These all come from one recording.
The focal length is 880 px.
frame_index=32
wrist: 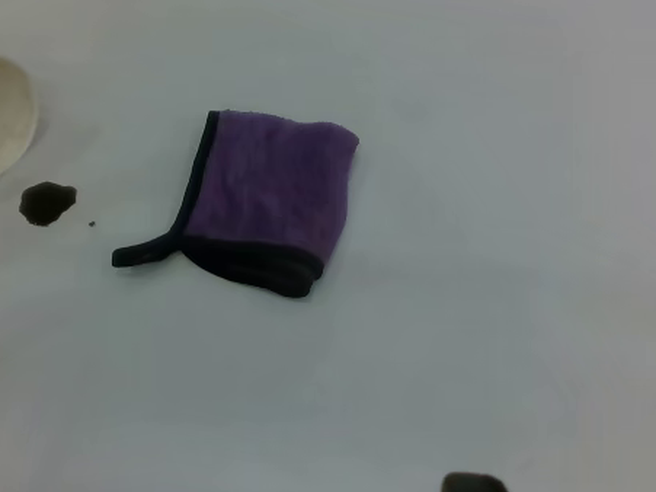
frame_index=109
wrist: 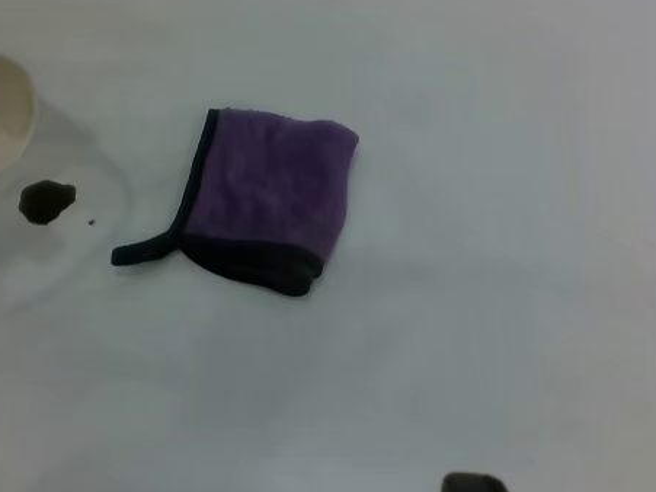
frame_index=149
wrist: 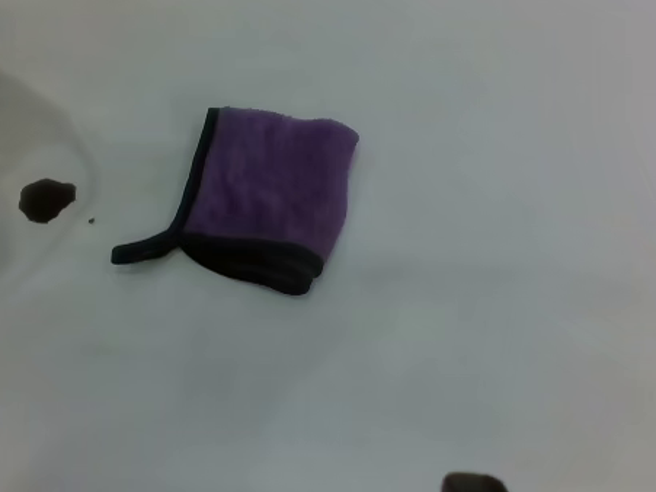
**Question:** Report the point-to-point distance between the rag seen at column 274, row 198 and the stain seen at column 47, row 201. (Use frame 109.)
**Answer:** About 15.9 cm

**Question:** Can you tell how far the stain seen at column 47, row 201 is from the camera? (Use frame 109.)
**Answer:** About 61.1 cm

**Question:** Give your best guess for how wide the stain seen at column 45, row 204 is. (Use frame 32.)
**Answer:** About 3.8 cm

